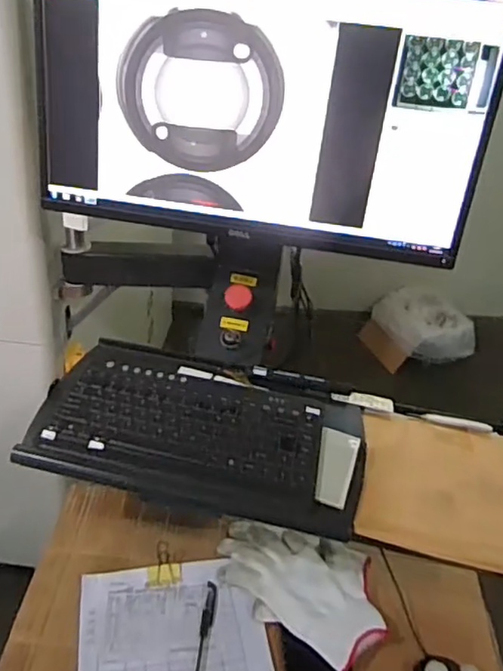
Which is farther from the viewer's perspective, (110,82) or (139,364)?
(139,364)

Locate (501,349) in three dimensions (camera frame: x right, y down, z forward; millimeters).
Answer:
(923, 41, 2205)

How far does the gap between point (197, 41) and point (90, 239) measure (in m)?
0.405

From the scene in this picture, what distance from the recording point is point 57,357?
1.021 meters

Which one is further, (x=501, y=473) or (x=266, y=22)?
(x=501, y=473)

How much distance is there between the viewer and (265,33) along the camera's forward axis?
61.4 centimetres

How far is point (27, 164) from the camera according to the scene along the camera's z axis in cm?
80.0

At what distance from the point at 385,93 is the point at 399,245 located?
0.188m

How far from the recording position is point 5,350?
4.369 ft

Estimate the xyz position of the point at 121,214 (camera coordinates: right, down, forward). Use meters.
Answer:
(-0.181, -0.169, 0.777)

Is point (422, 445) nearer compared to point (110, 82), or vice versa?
point (110, 82)

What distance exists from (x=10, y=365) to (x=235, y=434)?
0.859 meters

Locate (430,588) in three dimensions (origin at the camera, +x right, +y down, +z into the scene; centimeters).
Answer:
(22.2, 31.0, 77.9)

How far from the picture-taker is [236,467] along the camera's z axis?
2.163 feet

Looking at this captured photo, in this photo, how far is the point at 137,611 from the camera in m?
0.726

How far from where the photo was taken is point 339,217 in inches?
28.37

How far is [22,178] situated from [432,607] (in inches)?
31.10

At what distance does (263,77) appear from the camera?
643mm

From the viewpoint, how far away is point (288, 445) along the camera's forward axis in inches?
26.79

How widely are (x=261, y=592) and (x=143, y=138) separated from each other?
570 millimetres

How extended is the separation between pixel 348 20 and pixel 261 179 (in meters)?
0.206
